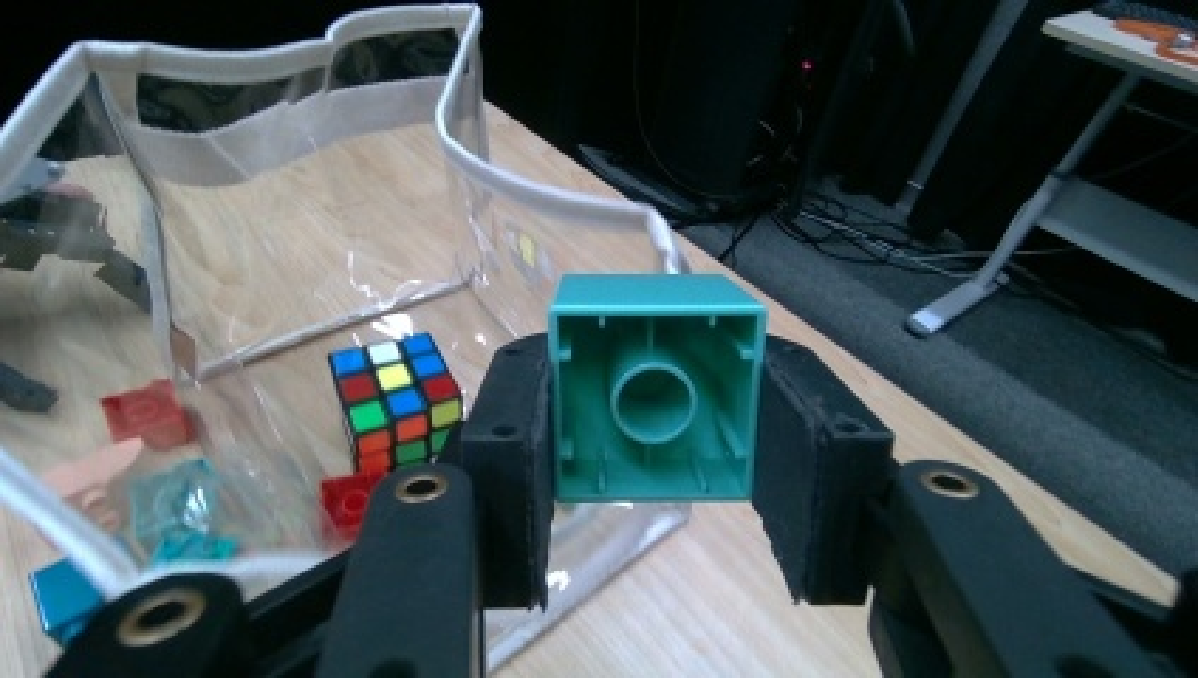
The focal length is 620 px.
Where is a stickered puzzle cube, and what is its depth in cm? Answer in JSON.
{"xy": [396, 385], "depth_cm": 31.1}
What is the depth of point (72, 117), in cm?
20.7
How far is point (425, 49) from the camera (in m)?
0.317
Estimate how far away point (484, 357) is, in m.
0.415
